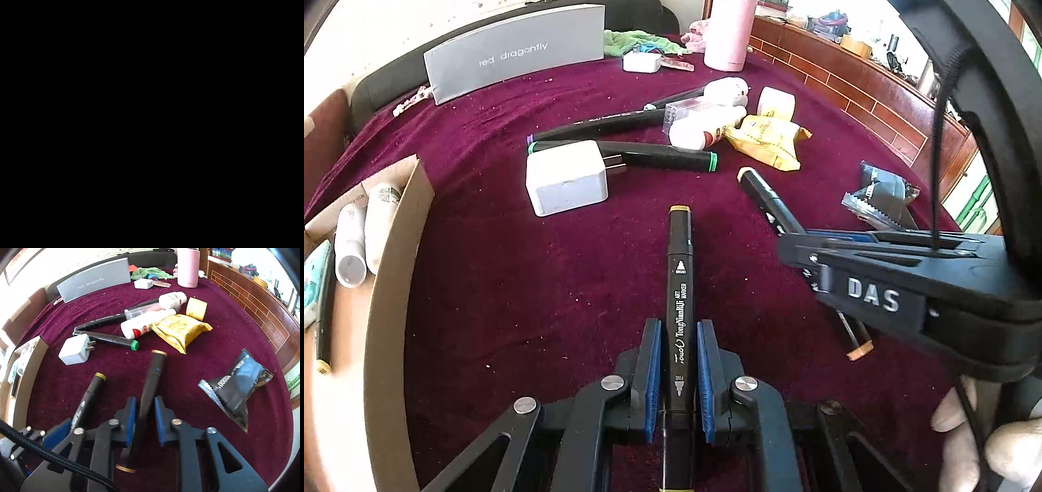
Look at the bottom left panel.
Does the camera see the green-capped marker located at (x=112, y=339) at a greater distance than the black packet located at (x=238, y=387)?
yes
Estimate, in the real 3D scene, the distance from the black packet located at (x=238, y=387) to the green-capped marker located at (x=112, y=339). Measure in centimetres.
16.9 cm
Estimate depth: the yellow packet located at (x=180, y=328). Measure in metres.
0.139 m
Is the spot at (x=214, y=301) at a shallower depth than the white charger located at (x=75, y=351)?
no
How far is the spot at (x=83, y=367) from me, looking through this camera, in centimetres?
15.8 cm
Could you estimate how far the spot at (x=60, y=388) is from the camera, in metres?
0.145 m
